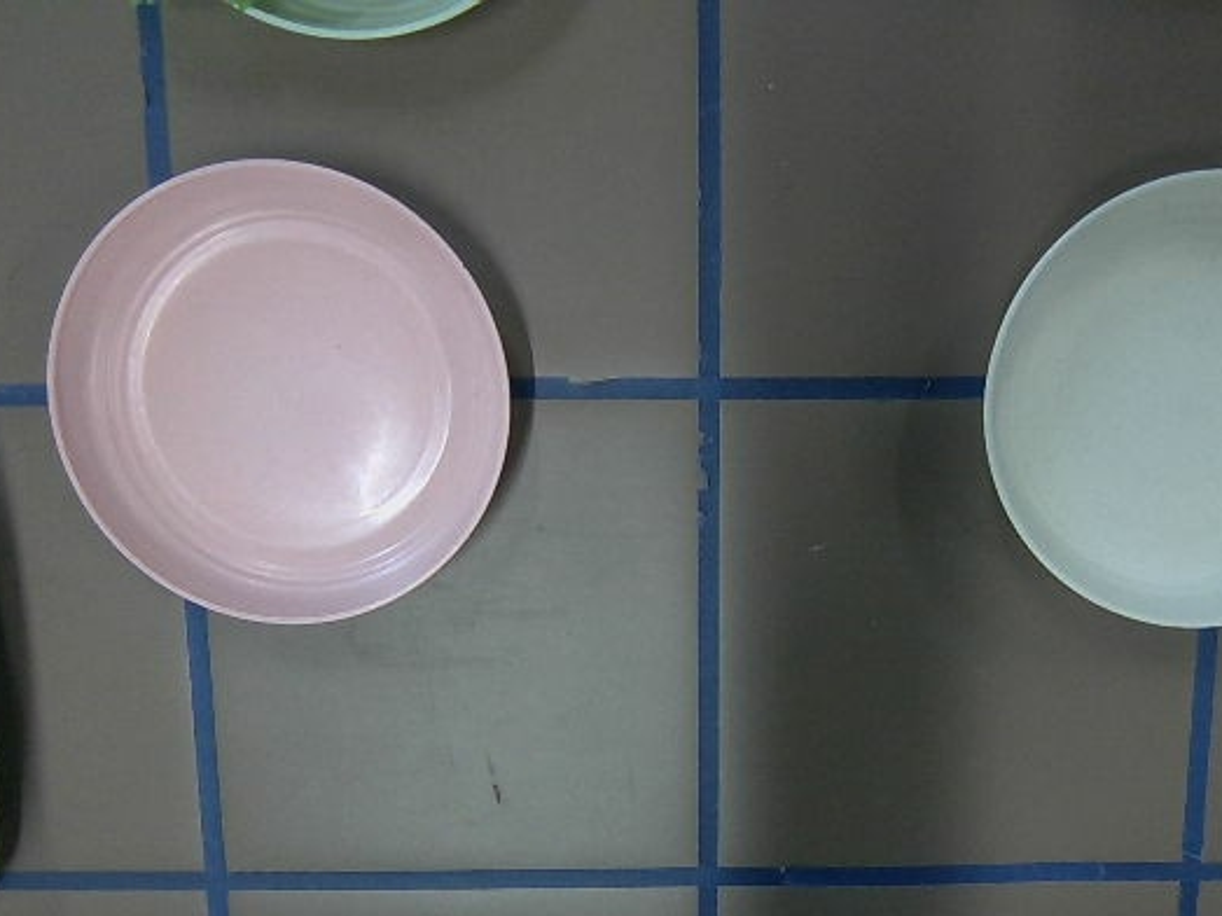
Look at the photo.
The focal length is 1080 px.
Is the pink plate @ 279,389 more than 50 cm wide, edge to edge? no
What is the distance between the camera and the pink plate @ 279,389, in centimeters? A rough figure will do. From the viewpoint of this photo, the pink plate @ 279,389 is 49 cm away.
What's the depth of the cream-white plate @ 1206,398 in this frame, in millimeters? Looking through the camera, the cream-white plate @ 1206,398 is about 499 mm away.
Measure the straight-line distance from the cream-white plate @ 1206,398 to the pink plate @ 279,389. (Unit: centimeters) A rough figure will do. Measured in 3D, the distance from the cream-white plate @ 1206,398 to the pink plate @ 279,389 is 42 cm.
